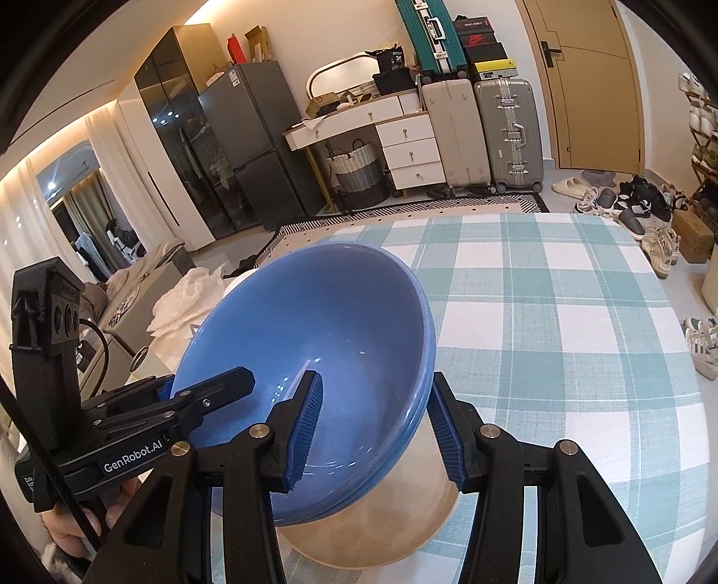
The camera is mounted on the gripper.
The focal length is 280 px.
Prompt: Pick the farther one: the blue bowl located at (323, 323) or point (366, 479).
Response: The blue bowl located at (323, 323)

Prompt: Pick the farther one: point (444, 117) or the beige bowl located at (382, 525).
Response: Point (444, 117)

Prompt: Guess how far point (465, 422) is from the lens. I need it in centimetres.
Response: 8.2 centimetres

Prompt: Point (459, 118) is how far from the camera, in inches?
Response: 54.6 inches

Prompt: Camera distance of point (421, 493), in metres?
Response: 0.215 metres

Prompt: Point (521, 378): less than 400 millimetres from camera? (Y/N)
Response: Y

